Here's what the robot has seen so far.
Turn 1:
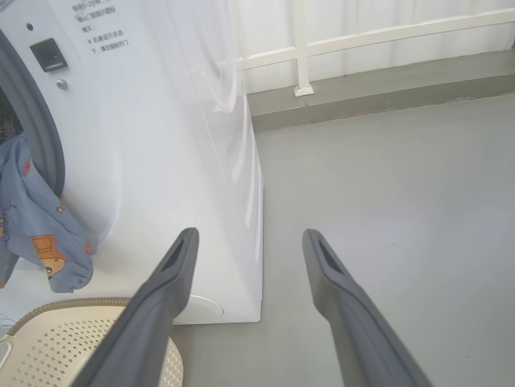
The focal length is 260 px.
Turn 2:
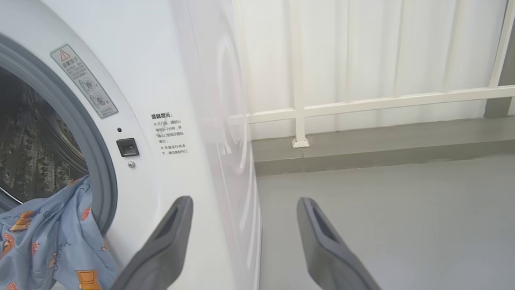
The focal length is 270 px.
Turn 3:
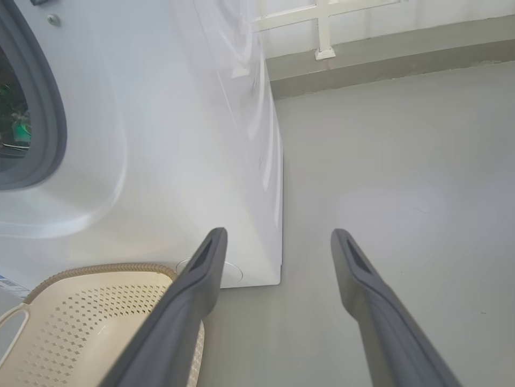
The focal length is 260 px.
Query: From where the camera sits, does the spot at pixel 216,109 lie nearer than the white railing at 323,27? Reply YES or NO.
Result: YES
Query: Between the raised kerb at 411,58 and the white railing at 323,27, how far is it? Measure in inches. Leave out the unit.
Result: 11.6
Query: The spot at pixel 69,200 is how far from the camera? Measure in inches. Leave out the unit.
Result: 13.2
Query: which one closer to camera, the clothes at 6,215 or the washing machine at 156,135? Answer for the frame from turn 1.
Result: washing machine
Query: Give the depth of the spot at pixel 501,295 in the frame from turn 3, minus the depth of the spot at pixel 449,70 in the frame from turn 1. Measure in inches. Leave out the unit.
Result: -21.4
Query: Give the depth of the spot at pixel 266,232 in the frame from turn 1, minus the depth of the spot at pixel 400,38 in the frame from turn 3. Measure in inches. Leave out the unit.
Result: -10.2
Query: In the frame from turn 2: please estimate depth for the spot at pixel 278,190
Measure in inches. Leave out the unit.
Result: 37.2
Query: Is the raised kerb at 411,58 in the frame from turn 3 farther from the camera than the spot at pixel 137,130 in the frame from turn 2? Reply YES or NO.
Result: YES
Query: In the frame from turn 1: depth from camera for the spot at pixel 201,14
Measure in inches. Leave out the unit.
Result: 10.9
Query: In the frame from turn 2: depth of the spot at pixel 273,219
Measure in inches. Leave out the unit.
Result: 31.9
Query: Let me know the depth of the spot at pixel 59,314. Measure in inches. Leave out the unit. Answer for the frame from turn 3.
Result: 17.0
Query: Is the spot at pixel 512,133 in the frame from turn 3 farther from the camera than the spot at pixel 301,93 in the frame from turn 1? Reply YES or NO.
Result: NO
